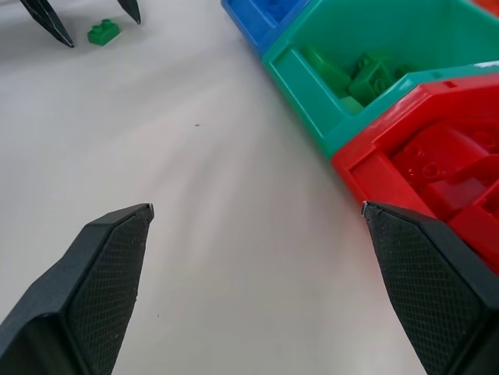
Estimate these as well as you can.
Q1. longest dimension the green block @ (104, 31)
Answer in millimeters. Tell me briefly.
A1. Maybe 31 millimeters.

